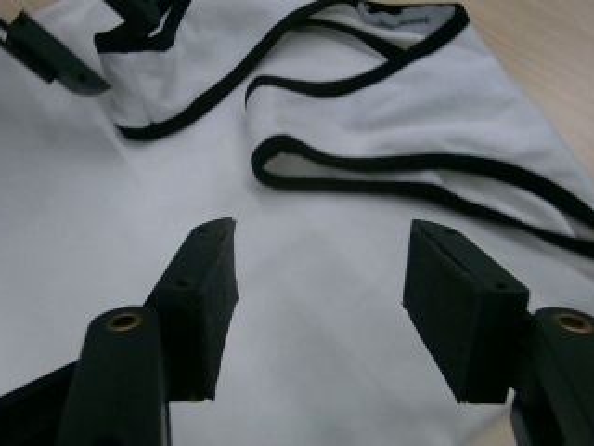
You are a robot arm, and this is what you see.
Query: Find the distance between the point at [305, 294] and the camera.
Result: 6.7 in
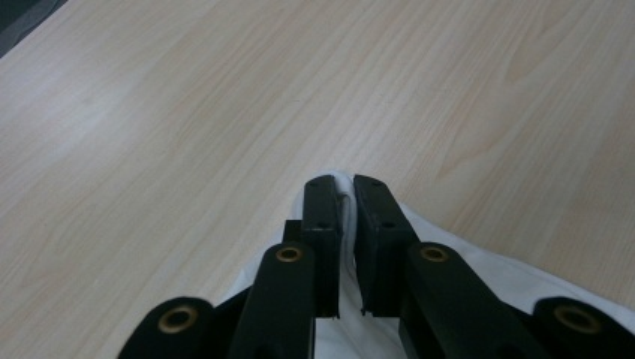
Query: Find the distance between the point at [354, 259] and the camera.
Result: 3.8 in
